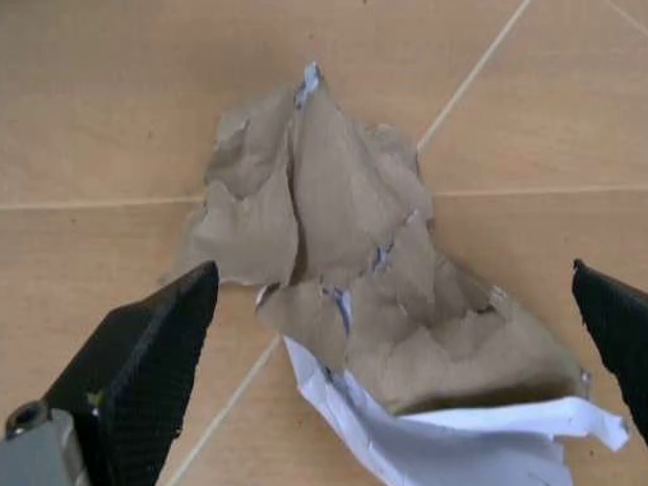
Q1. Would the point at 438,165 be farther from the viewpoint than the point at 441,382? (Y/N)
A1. Y

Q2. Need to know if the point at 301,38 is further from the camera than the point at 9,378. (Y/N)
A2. Y

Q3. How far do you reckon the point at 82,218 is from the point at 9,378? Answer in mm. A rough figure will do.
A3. Approximately 75 mm.

